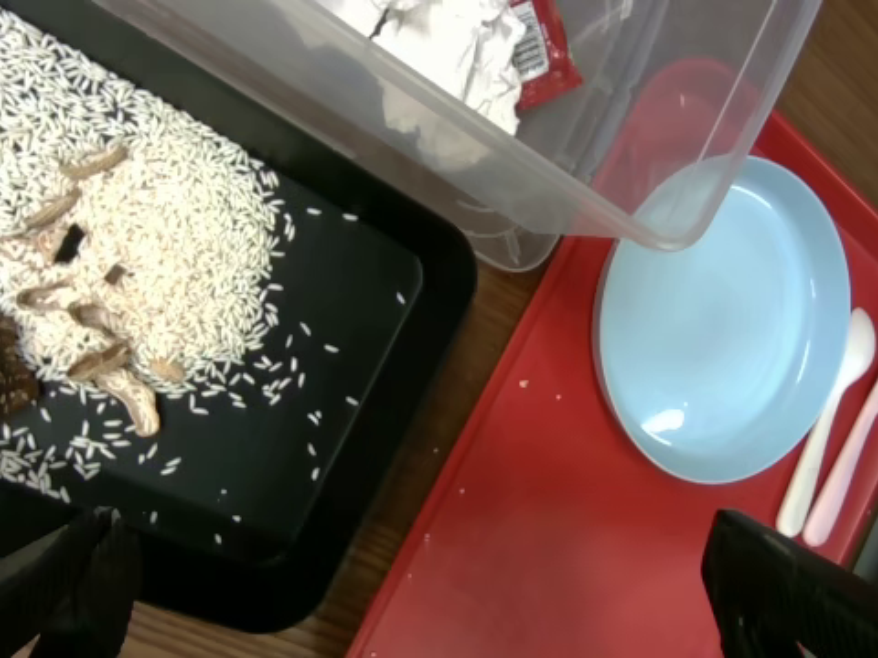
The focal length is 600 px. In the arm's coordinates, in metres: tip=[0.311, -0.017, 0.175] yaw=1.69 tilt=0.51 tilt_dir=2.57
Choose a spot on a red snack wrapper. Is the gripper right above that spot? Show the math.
Red snack wrapper: pixel (549, 74)
Where the gripper would land: (282, 378)
Error right in the picture ≈ 0.126 m
Error up in the picture ≈ 0.145 m
Picture right, in the arm's axes = (cos(yaw), sin(yaw)) = (cos(1.69), sin(1.69)) = (-0.119, 0.993)
Picture up, in the arm's axes = (-sin(yaw), cos(yaw)) = (-0.993, -0.119)
Move = error right * picture right + error up * picture up = 0.126 * (-0.119, 0.993) + 0.145 * (-0.993, -0.119) = (-0.159, 0.108) m
New position = tip + move = (0.311, -0.017) + (-0.159, 0.108) = (0.152, 0.091) m
Distance to move = sqrt((-0.159)^2 + 0.108^2) = 0.192 m
Lined up (within 0.02 m)? 0.192 >= 0.02, so no
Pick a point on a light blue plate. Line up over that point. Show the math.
Light blue plate: pixel (723, 313)
Where the gripper would land: (282, 378)
Error right in the picture ≈ 0.257 m
Error up in the picture ≈ 0.028 m
Picture right, in the arm's axes = (cos(yaw), sin(yaw)) = (cos(1.69), sin(1.69)) = (-0.119, 0.993)
Picture up, in the arm's axes = (-sin(yaw), cos(yaw)) = (-0.993, -0.119)
Move = error right * picture right + error up * picture up = 0.257 * (-0.119, 0.993) + 0.028 * (-0.993, -0.119) = (-0.058, 0.252) m
New position = tip + move = (0.311, -0.017) + (-0.058, 0.252) = (0.253, 0.235) m
Distance to move = sqrt((-0.058)^2 + 0.252^2) = 0.259 m
Lined up to begin with (within 0.02 m)? 0.259 >= 0.02, so no
